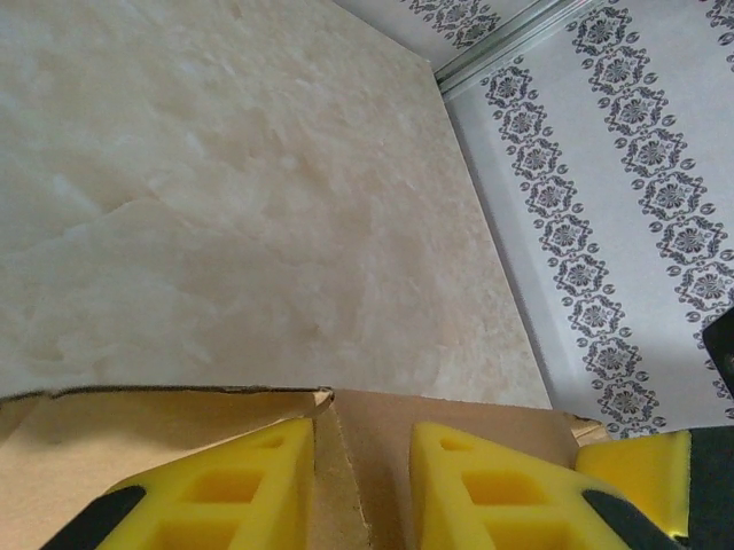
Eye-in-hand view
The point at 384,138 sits 47.0cm from the camera.
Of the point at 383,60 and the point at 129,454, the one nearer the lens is the point at 129,454.
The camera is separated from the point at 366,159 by 42.8cm.
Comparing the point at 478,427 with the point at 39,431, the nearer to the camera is the point at 478,427.
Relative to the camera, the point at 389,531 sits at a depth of 8.6cm.
